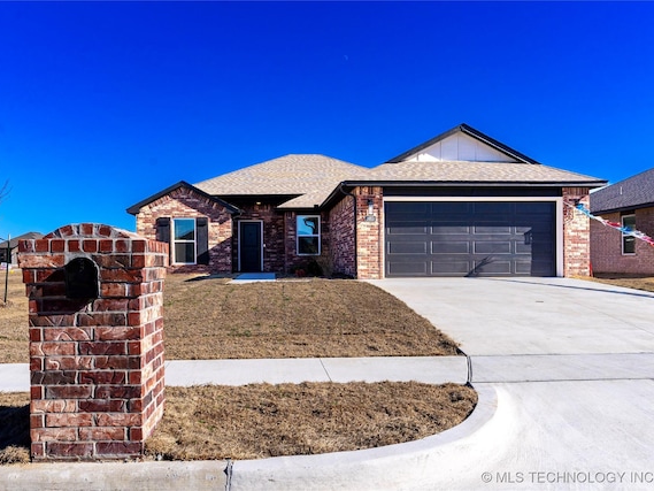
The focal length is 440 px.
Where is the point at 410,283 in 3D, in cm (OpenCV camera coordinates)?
(232, 105, 1221)

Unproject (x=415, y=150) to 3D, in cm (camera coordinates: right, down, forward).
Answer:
(319, -345, 1590)

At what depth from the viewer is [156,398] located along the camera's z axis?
3256mm

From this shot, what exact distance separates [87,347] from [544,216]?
45.8 ft

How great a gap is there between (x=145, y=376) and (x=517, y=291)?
983 cm

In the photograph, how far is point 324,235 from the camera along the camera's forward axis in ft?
60.2

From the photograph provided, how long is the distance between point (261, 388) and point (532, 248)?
11899 mm

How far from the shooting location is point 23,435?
3150mm

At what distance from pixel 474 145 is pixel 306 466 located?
15702 mm

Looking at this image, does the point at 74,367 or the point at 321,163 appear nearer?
the point at 74,367

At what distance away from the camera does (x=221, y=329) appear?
732 cm

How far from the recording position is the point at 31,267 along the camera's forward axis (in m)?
2.86

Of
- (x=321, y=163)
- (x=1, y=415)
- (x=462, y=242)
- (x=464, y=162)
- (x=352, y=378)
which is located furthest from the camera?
(x=321, y=163)

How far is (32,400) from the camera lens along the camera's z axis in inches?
111

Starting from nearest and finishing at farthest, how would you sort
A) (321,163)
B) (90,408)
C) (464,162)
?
(90,408)
(464,162)
(321,163)

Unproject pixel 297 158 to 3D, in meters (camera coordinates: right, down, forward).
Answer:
(-1.73, -5.04, 25.36)

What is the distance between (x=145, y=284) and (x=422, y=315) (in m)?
5.92

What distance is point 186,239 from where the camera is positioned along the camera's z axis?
1757 cm

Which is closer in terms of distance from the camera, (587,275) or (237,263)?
(587,275)

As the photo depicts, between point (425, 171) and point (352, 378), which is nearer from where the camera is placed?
point (352, 378)

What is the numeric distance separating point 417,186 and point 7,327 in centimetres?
1069

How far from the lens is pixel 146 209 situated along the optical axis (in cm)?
1722

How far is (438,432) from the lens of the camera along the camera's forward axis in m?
3.25
